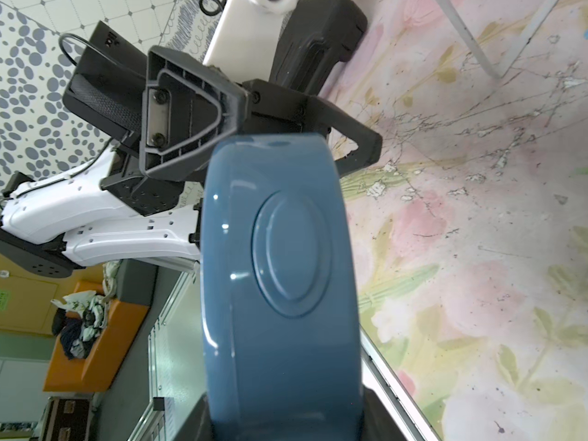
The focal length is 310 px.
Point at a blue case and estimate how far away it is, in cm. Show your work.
Pixel: (280, 315)
Edge pixels: (202, 310), (356, 301)
Apparent span = sqrt((356 - 202)**2 + (310 - 301)**2) = 154 px
True span ~ 4.1 cm
Distance = focal length * true span / apparent span = 310 * 4.1 / 154 = 8.3 cm
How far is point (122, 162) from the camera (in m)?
0.314
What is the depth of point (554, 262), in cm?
23.6
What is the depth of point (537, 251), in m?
0.246
